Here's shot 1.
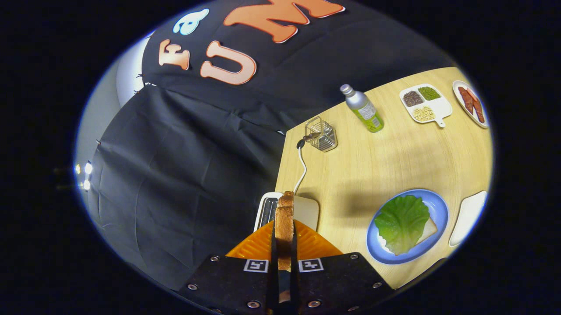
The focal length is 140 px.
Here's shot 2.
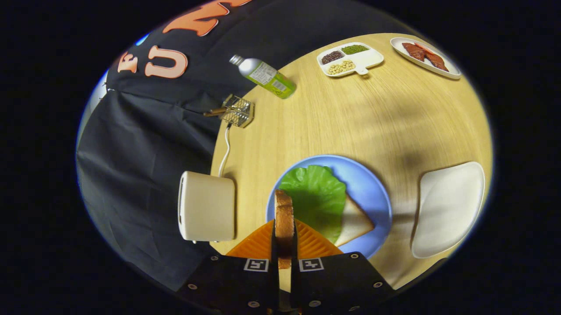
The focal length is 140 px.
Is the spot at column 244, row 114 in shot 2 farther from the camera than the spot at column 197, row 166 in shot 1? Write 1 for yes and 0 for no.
0

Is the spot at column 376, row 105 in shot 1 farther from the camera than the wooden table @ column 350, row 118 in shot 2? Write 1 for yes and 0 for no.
1

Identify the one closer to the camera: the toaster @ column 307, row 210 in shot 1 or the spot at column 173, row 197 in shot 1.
toaster @ column 307, row 210 in shot 1

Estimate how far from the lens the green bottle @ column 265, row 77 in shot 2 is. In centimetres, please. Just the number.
27.6

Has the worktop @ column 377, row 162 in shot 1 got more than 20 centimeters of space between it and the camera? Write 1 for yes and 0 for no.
1

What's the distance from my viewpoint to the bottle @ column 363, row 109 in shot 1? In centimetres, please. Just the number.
29.5

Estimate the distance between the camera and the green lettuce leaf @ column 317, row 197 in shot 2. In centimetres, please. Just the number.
19.4

